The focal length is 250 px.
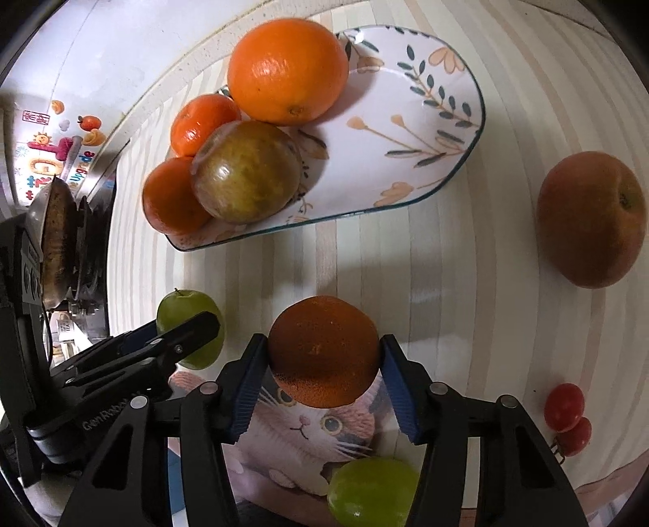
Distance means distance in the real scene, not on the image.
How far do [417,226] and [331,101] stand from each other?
0.089m

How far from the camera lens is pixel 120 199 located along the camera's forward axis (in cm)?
32.5

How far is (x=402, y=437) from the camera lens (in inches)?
5.09

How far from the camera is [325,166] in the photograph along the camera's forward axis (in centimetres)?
14.8

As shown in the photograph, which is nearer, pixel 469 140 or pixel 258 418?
pixel 469 140

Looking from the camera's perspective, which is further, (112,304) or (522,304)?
(112,304)

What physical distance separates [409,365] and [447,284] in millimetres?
58

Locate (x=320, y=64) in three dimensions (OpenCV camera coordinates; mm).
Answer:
(-2, -107, 94)

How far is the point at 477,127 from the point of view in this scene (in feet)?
0.299

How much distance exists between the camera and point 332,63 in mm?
98

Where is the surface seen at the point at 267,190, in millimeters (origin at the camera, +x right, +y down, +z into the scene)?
(-29, -44, 123)

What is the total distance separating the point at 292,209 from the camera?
0.146m

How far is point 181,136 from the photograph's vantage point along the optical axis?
147mm

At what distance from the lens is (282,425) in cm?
16.6

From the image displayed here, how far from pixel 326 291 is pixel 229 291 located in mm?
85

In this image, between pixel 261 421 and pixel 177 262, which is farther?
pixel 177 262

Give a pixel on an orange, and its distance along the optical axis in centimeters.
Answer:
(325, 353), 9.7 centimeters

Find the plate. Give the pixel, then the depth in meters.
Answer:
(426, 134), 0.119 meters

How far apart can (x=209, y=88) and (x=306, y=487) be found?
0.443 metres

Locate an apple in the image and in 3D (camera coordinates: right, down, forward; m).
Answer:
[248, 172], at (-0.037, -0.050, 0.113)
